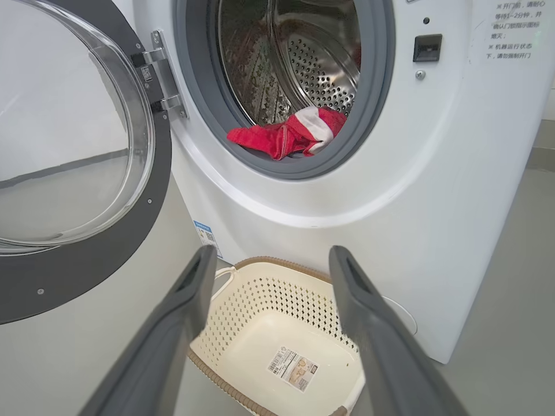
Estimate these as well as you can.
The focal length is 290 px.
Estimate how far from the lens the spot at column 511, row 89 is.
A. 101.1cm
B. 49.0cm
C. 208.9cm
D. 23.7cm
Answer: D.
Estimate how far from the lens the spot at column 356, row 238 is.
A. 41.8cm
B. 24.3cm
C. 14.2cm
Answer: A.
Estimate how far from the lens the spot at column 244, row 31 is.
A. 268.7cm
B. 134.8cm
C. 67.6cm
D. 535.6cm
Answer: C.
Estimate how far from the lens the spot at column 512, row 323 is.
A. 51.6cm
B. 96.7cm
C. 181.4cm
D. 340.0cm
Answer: A.
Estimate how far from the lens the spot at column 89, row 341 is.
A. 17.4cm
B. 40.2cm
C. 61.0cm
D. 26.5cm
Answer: C.
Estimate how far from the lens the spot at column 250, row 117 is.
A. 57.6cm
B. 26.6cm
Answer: A.
